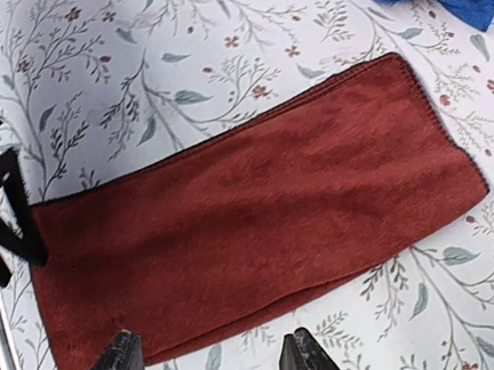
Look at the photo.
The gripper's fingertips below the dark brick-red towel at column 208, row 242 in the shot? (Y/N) Y
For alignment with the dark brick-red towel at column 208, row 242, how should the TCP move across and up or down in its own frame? right by 0.1cm / down by 8.6cm
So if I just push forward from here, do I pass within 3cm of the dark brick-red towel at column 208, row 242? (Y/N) N
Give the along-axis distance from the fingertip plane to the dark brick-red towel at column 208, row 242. 15.1cm
